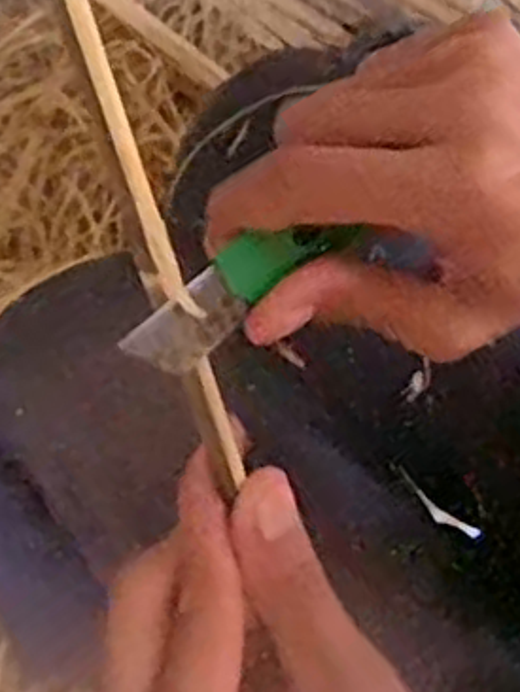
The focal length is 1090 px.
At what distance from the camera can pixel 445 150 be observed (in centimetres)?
29.1

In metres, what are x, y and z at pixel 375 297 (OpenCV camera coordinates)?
(0.033, -0.014, 0.310)

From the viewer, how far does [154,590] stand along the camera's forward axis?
321 millimetres

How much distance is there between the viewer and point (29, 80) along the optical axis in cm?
98.4

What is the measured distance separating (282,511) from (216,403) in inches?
1.47

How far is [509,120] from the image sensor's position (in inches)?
11.63

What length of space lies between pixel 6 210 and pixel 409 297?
722mm

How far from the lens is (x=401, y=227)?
298 mm

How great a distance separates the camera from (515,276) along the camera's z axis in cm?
31.8

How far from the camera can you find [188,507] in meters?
0.323

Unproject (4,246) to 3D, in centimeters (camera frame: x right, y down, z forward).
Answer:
(-22.0, -8.9, 97.4)

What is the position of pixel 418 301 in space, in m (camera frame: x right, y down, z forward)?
(0.046, -0.013, 0.315)

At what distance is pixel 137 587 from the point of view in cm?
32.2

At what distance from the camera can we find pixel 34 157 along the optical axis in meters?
0.948
